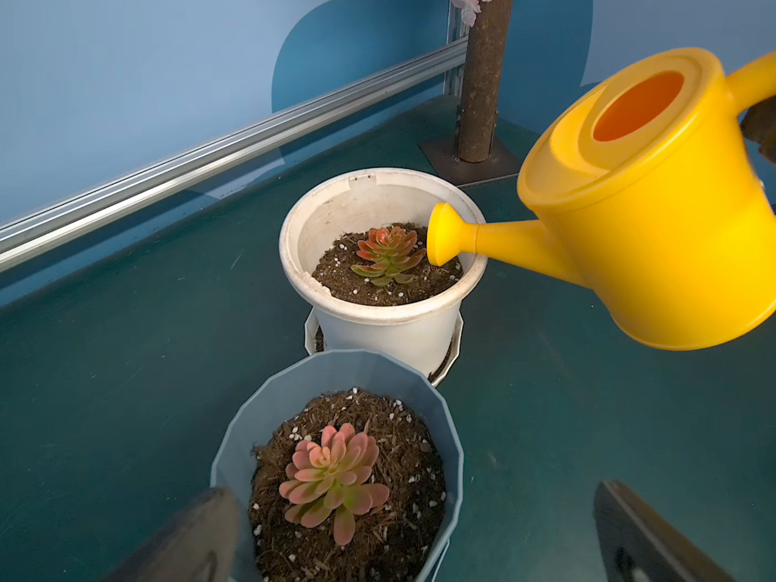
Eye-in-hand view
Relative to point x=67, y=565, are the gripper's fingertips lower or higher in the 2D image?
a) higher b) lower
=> a
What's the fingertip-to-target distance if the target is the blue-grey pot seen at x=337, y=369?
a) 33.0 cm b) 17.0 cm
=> b
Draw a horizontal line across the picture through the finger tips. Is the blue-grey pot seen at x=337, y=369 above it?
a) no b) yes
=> b
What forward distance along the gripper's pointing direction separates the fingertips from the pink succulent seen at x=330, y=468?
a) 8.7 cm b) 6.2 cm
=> a
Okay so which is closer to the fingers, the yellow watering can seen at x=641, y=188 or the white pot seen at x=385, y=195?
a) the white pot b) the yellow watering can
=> b
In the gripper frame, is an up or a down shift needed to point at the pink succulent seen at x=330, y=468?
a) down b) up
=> a
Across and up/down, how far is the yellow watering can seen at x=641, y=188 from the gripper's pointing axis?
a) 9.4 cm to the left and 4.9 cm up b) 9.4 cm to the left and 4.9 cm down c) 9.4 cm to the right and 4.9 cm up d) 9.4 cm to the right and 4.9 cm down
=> c
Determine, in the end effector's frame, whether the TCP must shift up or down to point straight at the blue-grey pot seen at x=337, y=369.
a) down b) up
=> a
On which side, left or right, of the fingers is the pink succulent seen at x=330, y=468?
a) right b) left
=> b
